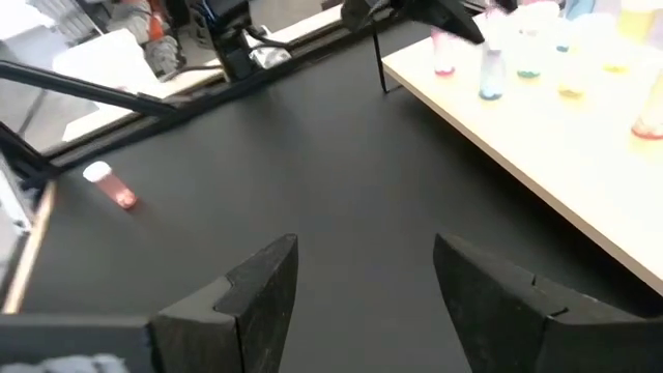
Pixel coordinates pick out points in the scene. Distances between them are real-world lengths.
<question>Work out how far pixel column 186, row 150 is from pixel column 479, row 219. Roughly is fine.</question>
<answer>16 in</answer>
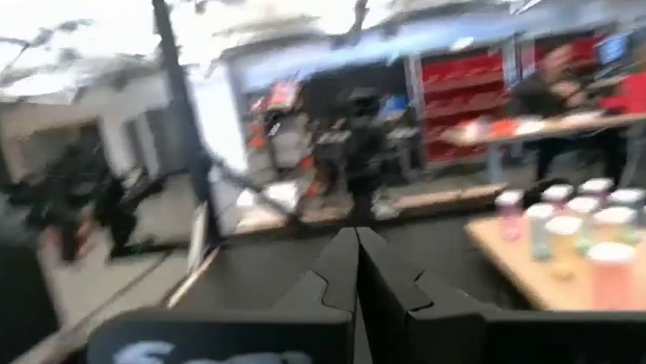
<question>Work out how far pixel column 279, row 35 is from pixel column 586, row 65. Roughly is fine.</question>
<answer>106 in</answer>
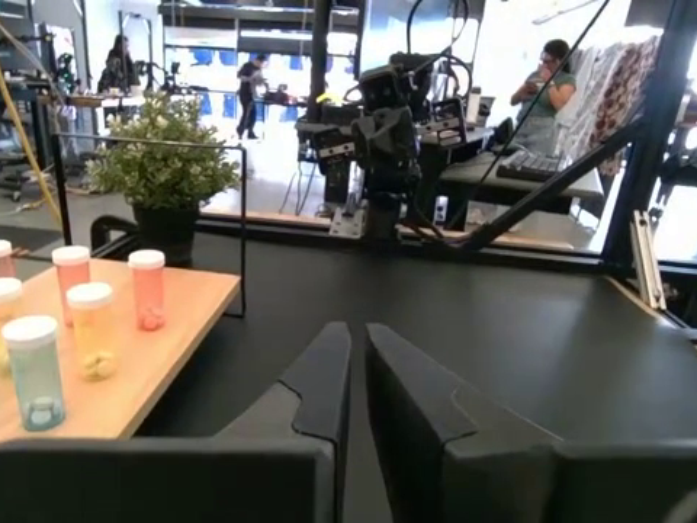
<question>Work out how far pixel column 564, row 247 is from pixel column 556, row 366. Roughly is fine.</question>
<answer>15 in</answer>
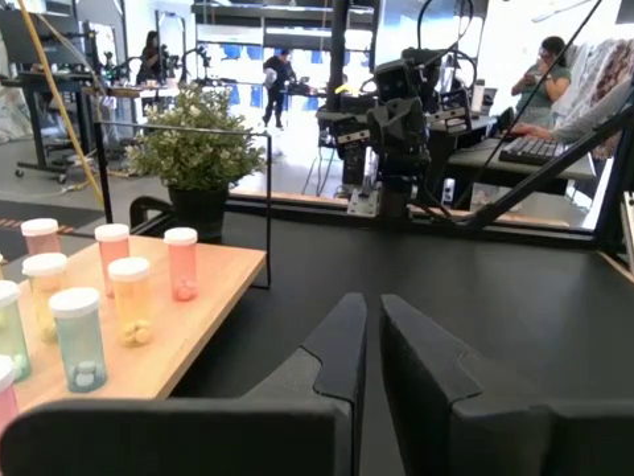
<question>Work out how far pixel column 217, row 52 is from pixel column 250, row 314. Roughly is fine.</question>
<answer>148 in</answer>
